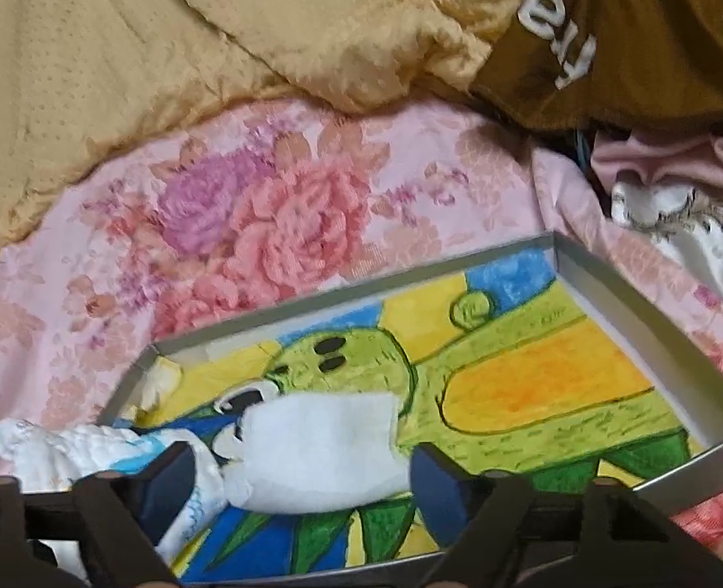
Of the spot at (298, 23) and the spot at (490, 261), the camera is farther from the spot at (298, 23).
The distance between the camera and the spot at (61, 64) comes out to 590 millimetres.
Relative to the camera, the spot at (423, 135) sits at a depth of 515 millimetres.
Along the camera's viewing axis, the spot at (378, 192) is 486 millimetres out.
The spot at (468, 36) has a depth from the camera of 494 millimetres.
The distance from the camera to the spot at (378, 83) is 493 millimetres.
